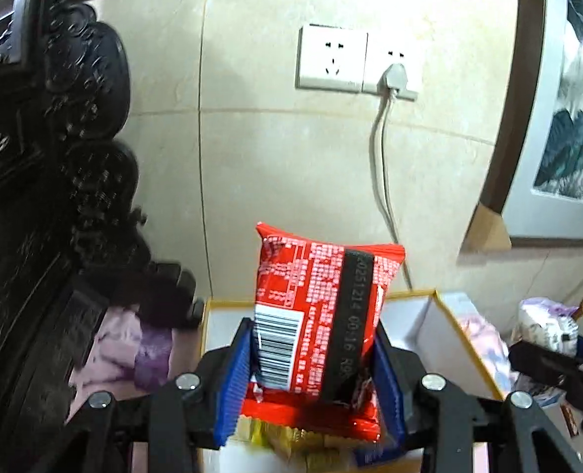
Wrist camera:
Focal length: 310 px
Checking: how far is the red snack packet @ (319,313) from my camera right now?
Approximately 0.107 m.

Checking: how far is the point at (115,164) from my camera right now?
Approximately 0.322 m.

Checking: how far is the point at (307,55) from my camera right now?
Approximately 0.346 m.

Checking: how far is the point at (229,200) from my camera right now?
Approximately 0.453 m.

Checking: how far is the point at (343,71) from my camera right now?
Approximately 0.359 m.

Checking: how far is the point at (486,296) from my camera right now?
Approximately 0.627 m.

